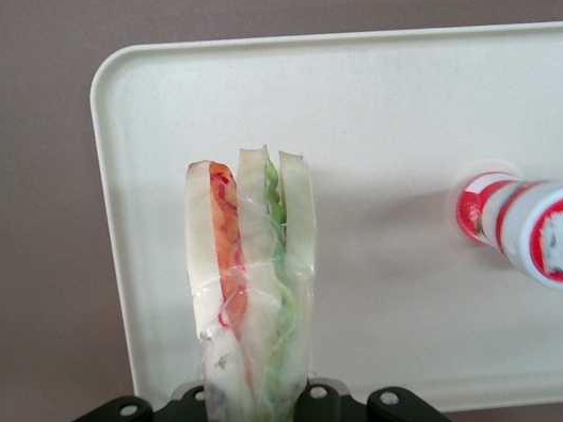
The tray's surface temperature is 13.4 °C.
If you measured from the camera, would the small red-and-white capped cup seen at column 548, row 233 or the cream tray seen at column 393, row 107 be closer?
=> the small red-and-white capped cup
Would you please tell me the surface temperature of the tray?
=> The tray's surface temperature is 13.4 °C.
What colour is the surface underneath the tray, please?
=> Greyish brown
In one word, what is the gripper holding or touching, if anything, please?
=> Sandwich
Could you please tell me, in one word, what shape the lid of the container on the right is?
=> Round
